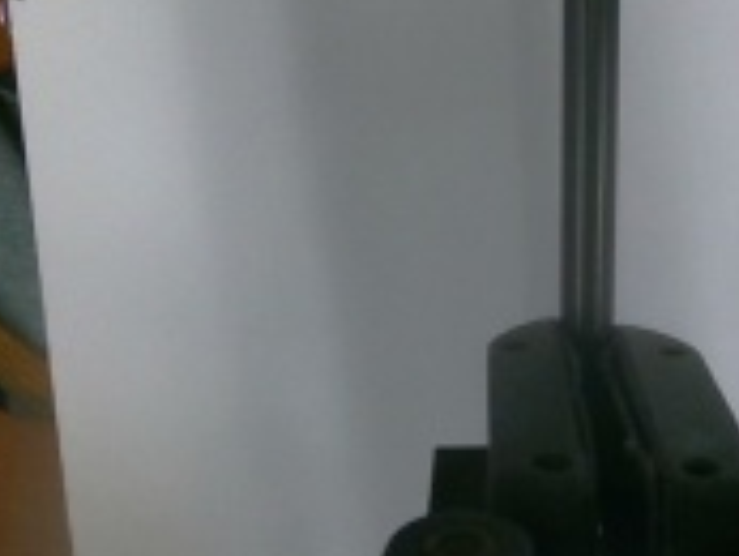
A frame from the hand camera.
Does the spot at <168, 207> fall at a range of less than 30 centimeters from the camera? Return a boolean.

True

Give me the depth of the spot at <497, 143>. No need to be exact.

The distance from the camera to the spot at <497, 143> is 15 centimeters.

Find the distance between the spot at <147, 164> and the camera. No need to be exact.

The spot at <147, 164> sits 17 centimeters from the camera.

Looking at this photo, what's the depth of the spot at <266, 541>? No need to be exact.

From the look of it, the spot at <266, 541> is 17 centimeters from the camera.

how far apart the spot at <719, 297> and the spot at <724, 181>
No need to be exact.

The distance of the spot at <719, 297> from the spot at <724, 181> is about 2 centimeters.

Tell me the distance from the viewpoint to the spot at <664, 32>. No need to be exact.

In camera coordinates, the spot at <664, 32> has a depth of 14 centimeters.

